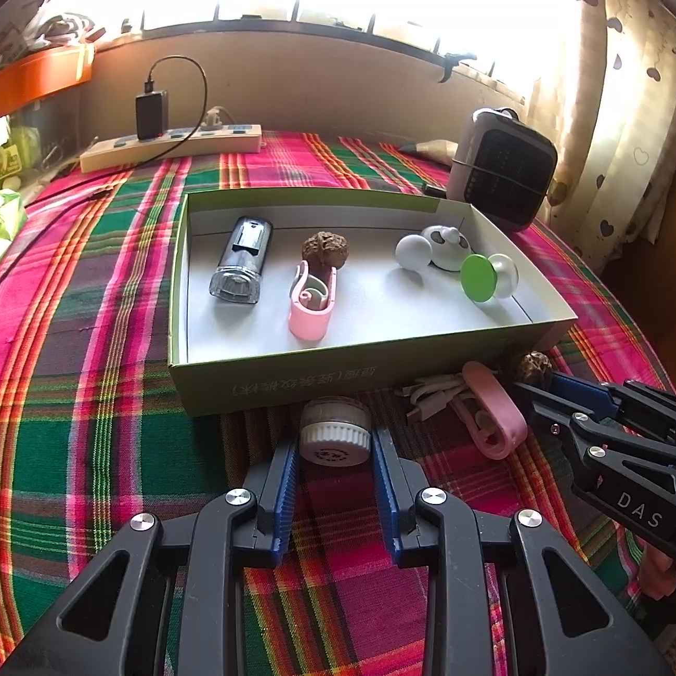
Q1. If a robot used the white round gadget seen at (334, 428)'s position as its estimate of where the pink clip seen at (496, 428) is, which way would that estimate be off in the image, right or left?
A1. left

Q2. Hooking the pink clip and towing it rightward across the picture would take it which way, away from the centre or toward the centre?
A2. away from the centre

